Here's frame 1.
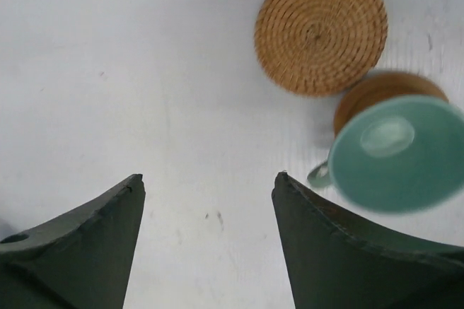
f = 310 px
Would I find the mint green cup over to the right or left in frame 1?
right
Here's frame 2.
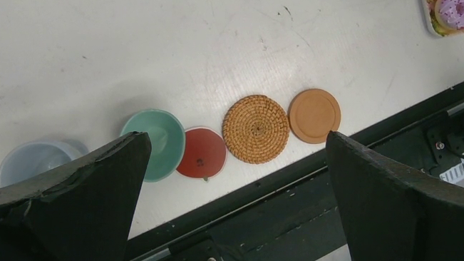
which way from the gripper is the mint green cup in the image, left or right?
left
